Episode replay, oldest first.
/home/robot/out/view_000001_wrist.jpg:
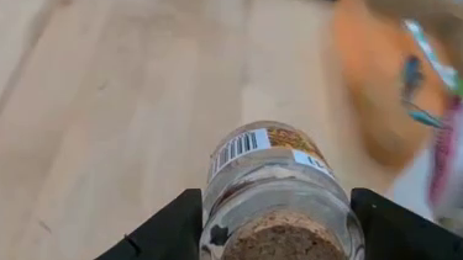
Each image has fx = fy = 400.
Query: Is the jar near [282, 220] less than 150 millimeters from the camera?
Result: Yes.
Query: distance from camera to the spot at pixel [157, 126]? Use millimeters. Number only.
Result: 332
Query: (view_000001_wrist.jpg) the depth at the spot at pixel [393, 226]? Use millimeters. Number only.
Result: 78
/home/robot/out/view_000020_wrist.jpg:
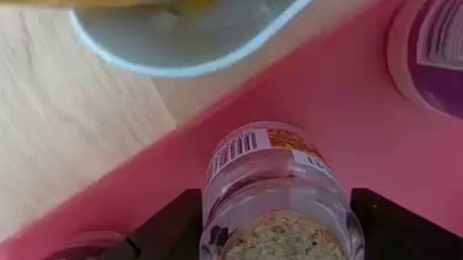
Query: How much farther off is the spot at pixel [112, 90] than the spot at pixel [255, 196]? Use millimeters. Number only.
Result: 64
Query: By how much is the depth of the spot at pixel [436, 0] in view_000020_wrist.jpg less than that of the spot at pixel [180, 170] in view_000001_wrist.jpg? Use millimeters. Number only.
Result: 196
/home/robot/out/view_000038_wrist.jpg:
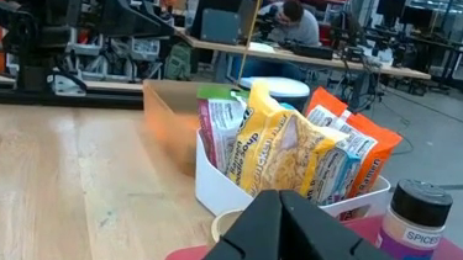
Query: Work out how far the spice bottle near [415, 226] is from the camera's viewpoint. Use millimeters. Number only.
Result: 312
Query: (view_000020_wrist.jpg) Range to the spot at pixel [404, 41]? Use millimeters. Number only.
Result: 128
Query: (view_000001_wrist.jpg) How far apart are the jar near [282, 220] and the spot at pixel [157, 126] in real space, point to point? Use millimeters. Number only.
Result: 262
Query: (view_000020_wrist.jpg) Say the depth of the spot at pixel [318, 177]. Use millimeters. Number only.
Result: 94
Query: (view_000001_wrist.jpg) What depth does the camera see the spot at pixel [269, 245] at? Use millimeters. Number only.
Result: 81
